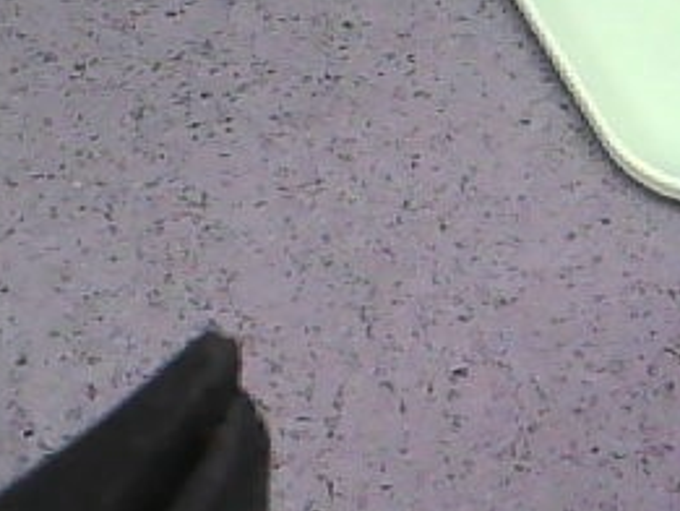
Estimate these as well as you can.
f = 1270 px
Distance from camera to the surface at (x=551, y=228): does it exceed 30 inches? no
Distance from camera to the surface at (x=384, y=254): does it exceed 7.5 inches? yes
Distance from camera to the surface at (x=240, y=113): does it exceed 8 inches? yes
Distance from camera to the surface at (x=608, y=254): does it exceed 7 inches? yes
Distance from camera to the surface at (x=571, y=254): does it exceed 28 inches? no
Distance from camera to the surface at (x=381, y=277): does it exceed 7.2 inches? yes
